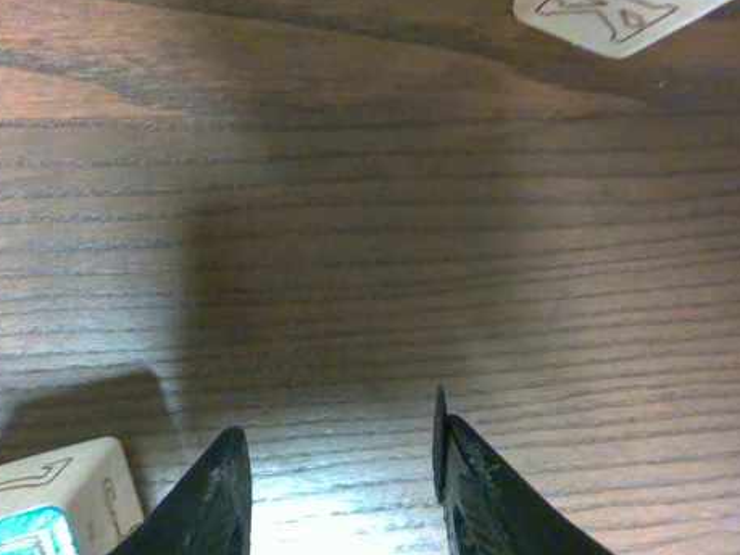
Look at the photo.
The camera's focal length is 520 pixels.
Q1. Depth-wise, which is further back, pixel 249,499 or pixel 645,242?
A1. Pixel 645,242

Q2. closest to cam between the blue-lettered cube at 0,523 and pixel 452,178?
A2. The blue-lettered cube at 0,523

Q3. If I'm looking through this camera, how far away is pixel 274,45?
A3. Around 0.109 m

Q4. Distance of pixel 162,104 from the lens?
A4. Around 0.105 m

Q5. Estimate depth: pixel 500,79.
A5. Around 0.117 m

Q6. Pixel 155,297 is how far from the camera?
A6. Around 0.107 m

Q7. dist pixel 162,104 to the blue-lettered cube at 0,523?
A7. Around 0.081 m

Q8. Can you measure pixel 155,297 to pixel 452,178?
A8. Around 0.069 m

